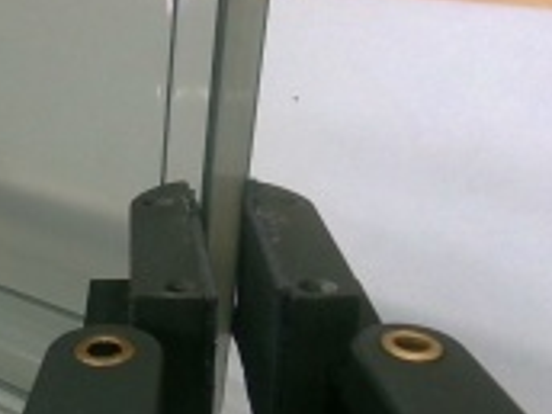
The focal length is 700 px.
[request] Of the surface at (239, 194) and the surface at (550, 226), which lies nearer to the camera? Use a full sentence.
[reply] The nearer to the camera, of the surface at (239, 194) and the surface at (550, 226), is the surface at (239, 194).
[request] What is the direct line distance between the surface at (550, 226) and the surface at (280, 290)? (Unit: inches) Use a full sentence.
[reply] Taking depth into account, the surface at (550, 226) and the surface at (280, 290) are 4.1 inches apart.
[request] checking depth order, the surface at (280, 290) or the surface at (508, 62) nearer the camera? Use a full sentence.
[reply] Of the surface at (280, 290) and the surface at (508, 62), the lower depth value goes to the surface at (280, 290).
